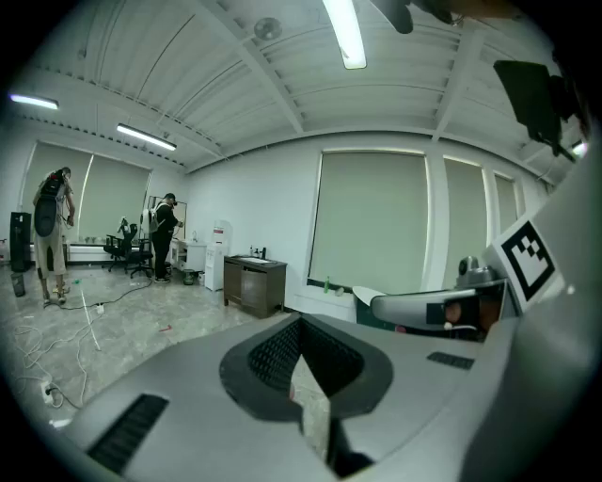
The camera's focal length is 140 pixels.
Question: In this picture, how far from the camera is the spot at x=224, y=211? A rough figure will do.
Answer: 105 inches

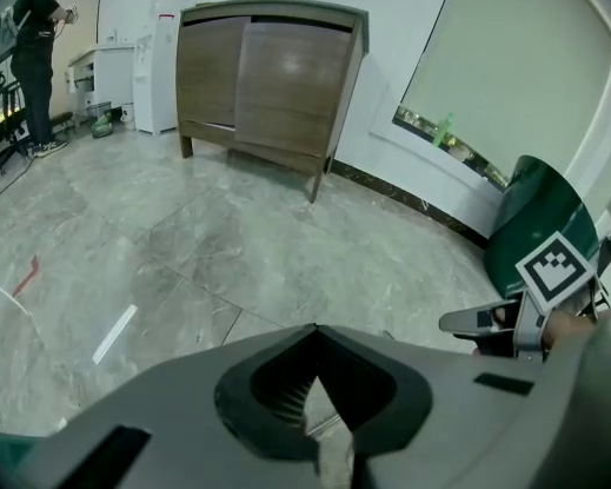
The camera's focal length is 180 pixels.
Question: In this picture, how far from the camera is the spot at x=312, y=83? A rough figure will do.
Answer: 19 inches

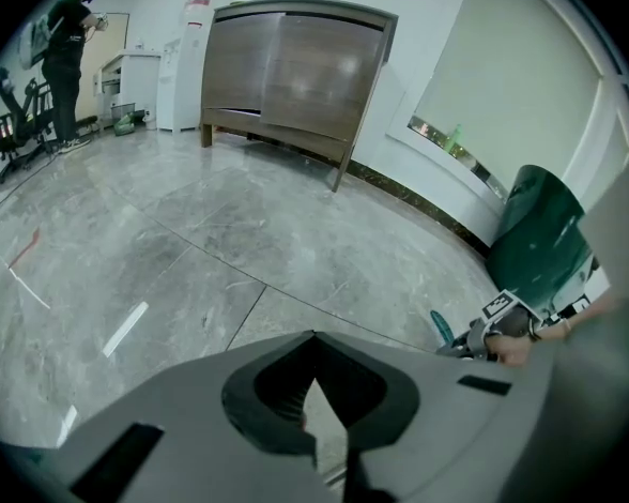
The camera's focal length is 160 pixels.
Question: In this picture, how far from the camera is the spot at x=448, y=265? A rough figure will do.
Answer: 24 inches

